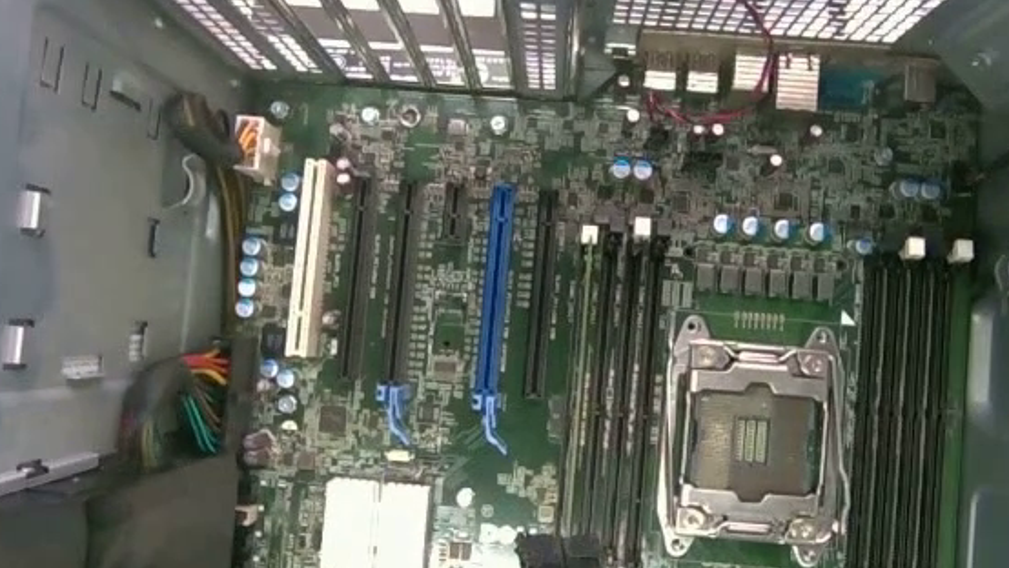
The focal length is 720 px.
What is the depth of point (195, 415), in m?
0.28
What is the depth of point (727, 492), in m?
0.30
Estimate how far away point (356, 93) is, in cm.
32.6
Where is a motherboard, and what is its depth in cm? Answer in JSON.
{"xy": [618, 321], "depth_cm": 31.4}
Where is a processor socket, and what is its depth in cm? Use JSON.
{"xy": [751, 439], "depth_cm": 30.8}
